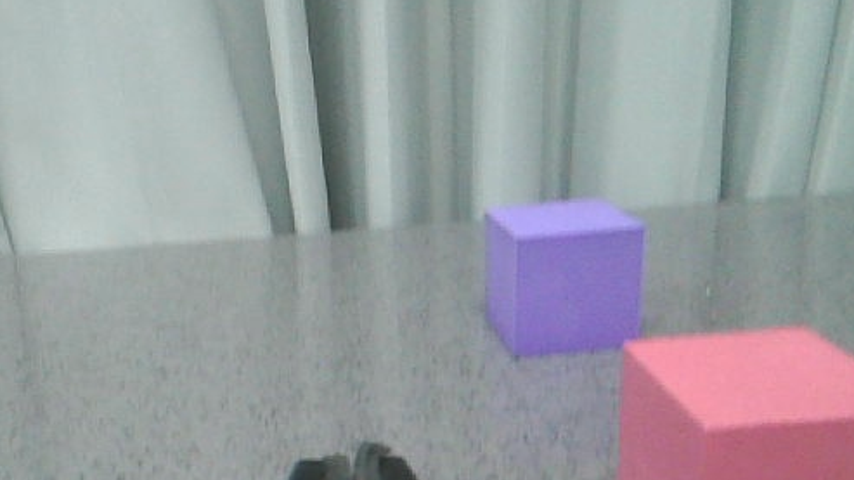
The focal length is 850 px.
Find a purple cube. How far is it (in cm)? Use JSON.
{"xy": [563, 286], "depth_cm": 39.8}
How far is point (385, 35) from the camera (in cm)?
61.9
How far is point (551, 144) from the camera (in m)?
0.677
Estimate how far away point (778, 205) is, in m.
0.647
